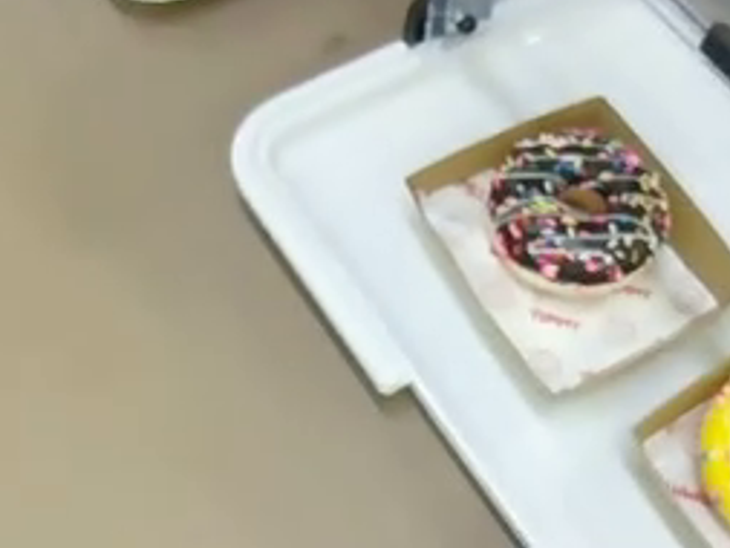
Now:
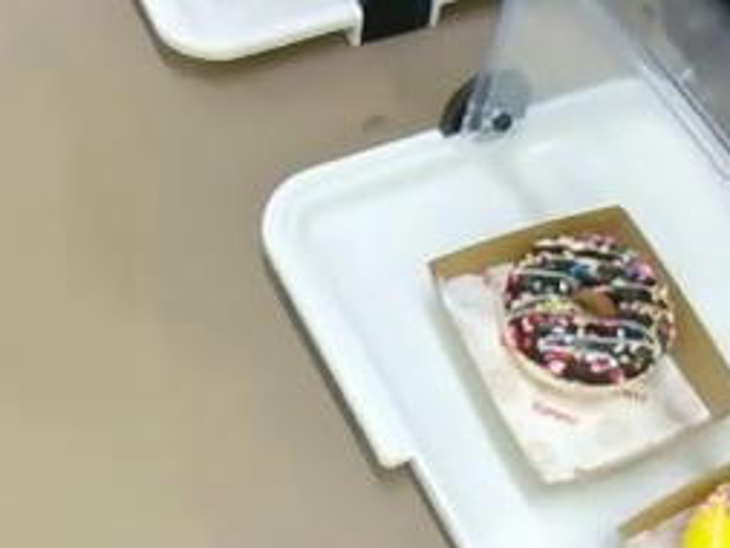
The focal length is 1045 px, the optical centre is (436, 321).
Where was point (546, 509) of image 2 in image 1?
[556, 418]
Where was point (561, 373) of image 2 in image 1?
[555, 276]
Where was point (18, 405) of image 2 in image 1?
[7, 379]
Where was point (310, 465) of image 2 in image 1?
[308, 402]
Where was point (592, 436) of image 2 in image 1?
[597, 338]
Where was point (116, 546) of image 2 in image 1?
[120, 510]
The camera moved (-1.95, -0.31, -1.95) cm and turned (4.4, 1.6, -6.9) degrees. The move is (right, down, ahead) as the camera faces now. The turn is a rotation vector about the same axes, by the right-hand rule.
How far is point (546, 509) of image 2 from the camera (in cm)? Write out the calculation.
Same point in image 1: (556, 418)
Lens distortion: small
Without the rotation = (556, 418) rotated by (-4.4, -1.6, 6.9) degrees = (510, 511)
Shift in x = 510 − 546 = -36 px
Pixels from centre = 510 − 436 = 74 px
Depth = (focal length × move right − pixels from centre × move ahead) / shift = (1045 × (-1.95) − 74 × (-1.95)) / (-36) = (-2037.75 − (-144.3)) / (-36) = -1893.45 / (-36) = 52.6 cm
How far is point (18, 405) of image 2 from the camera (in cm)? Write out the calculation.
Same point in image 1: (7, 379)
Lens distortion: too large to triangulate
Estimated depth ≈ 51.2 cm
